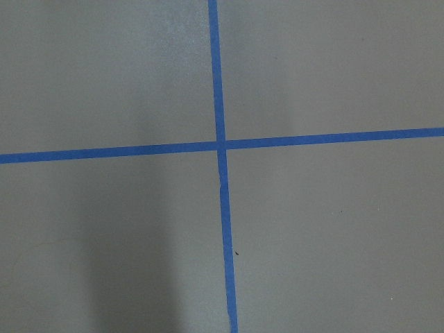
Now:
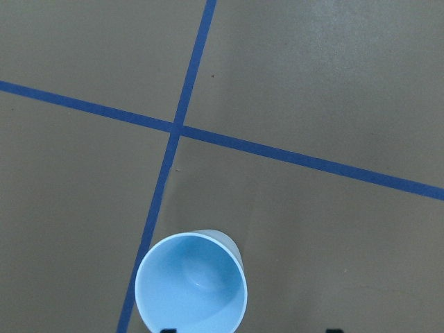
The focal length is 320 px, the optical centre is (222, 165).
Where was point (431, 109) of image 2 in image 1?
[45, 91]
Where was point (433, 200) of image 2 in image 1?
[68, 160]
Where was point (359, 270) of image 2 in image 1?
[30, 234]
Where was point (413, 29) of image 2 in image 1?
[13, 32]
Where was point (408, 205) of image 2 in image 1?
[51, 170]
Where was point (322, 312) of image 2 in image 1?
[12, 278]
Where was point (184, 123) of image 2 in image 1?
out of view
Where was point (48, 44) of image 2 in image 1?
out of view
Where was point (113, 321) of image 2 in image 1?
out of view
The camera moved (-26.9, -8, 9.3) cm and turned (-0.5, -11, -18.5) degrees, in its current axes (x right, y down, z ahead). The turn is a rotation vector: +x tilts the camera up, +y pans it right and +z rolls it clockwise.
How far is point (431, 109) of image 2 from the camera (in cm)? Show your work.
Match in image 1: (45, 91)
Lens distortion: small
Without the rotation = (45, 91) rotated by (0.5, 11, 18.5) degrees = (147, 54)
Shift in x = 147 - 431 = -284 px
Pixels from centre = 147 - 222 = -75 px
Depth = (focal length × move right - pixels from centre × move ahead) / shift = (320 × (-26.9) - (-75) × 9.3) / (-284) = (-8608 - (-697.5)) / (-284) = -7910.5 / (-284) = 27.9 cm
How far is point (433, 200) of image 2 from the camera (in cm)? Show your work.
Match in image 1: (68, 160)
Lens distortion: small
Without the rotation = (68, 160) rotated by (0.5, 11, 18.5) degrees = (146, 122)
Shift in x = 146 - 433 = -287 px
Pixels from centre = 146 - 222 = -76 px
Depth = (focal length × move right - pixels from centre × move ahead) / shift = (320 × (-26.9) - (-76) × 9.3) / (-287) = (-8608 - (-706.8)) / (-287) = -7901.2 / (-287) = 27.5 cm
